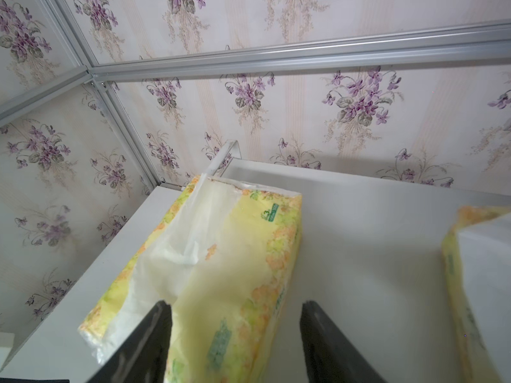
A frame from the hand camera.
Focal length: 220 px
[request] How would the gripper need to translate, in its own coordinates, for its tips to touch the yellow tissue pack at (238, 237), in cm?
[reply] Right by 0.3 cm, up by 0.0 cm and forward by 4.8 cm
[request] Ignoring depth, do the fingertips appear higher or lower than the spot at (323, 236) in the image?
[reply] Lower
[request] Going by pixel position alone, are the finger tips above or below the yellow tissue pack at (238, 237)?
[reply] Below
